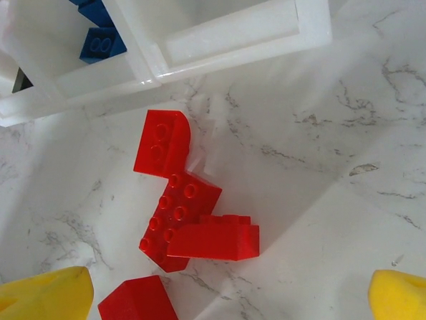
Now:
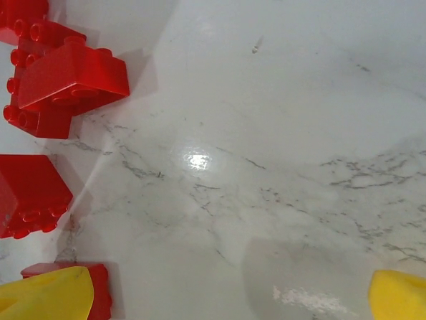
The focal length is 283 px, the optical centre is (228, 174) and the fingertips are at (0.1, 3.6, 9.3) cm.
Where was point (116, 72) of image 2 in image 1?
[254, 239]
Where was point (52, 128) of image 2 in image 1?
[179, 265]
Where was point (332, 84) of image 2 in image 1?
out of view
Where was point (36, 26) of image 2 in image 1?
[192, 187]
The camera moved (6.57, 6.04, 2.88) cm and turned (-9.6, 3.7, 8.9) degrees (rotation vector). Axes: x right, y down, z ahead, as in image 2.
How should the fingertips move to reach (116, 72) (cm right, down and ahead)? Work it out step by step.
In image 1: (254, 239)
Lens distortion: small
Corrected for the turn = (254, 239) rotated by (9.6, -3.7, -8.9) degrees = (241, 187)
Disparity in x = 241 - 116 = 125 px
Pixels from centre = 241 - 228 = 13 px
Depth = (focal length * move right - pixels from centre * move ahead) / disparity = (283 * 6.57 - 13 * 2.88) / 125 = (1859.31 - 37.44) / 125 = 1821.87 / 125 = 14.6 cm
Right of the camera = (x - centre x) * depth / focal length = (116 - 228) * 14.6 / 283 = -5.8 cm
Down from the camera = (y - centre y) * depth / focal length = (72 - 174) * 14.6 / 283 = -5.3 cm
From the fingertips = (right, down, depth) - fingertips = (-5.8, -5.3, 14.6) - (0.1, 3.6, 9.3) = (-5.9, -8.9, 5.3) cm
Between the fingers? no
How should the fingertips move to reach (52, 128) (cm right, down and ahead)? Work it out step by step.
In image 1: (179, 265)
Lens distortion: small
Corrected for the turn = (179, 265) rotated by (9.6, -3.7, -8.9) degrees = (173, 223)
Disparity in x = 173 - 52 = 121 px
Pixels from centre = 173 - 228 = -55 px
Depth = (focal length * move right - pixels from centre * move ahead) / disparity = (283 * 6.57 - (-55) * 2.88) / 121 = (1859.31 - (-158.4)) / 121 = 2017.71 / 121 = 16.7 cm
Right of the camera = (x - centre x) * depth / focal length = (52 - 228) * 16.7 / 283 = -10.4 cm
Down from the camera = (y - centre y) * depth / focal length = (128 - 174) * 16.7 / 283 = -2.7 cm
From the fingertips = (right, down, depth) - fingertips = (-10.4, -2.7, 16.7) - (0.1, 3.6, 9.3) = (-10.5, -6.3, 7.4) cm
Between the fingers? no
